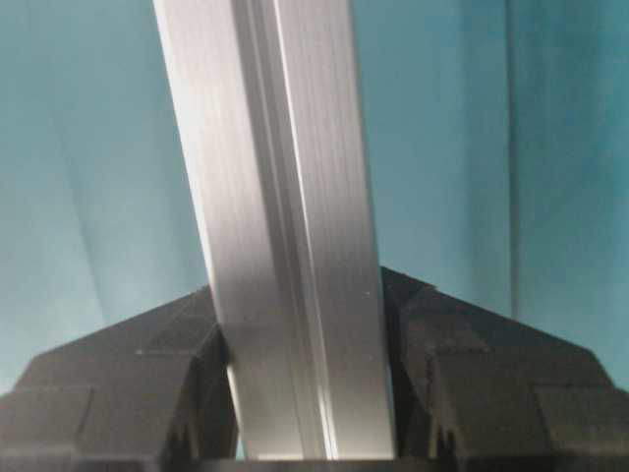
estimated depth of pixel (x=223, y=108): 99 millimeters
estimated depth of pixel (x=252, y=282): 107 millimeters
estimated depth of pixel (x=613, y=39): 448 millimeters
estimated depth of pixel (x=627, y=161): 477 millimeters
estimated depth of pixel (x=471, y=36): 450 millimeters
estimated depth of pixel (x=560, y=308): 521 millimeters
